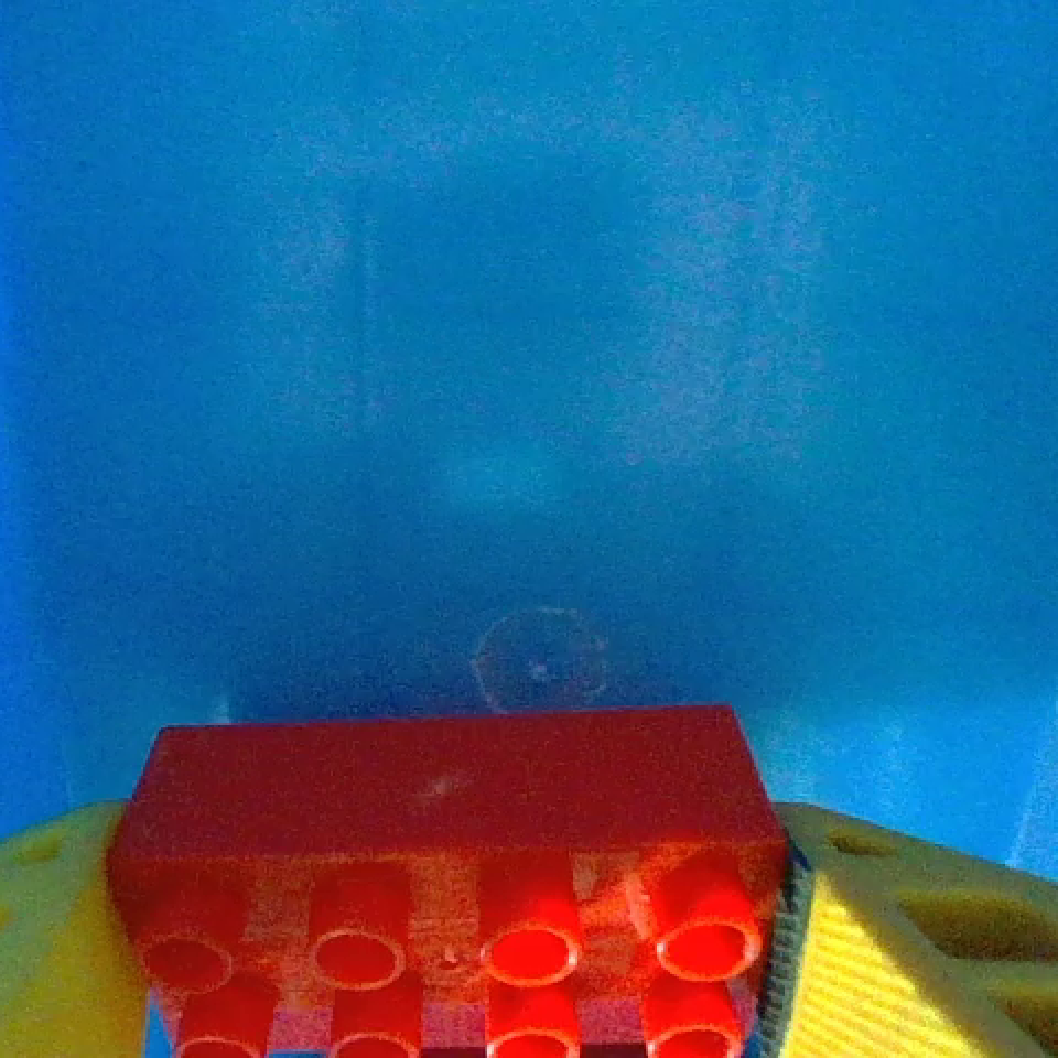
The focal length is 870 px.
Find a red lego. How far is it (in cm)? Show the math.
Position in the image: (541, 882)
Edge pixels: (111, 881), (779, 881)
Size in the image = 779 - 111 = 668 px
Real size ≈ 6.2 cm
Depth = focal length × real size / size in the image = 870 × 6.2 / 668 = 8.1 cm
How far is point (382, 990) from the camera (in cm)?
8.2
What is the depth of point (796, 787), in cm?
10.8
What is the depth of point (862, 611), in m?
0.10
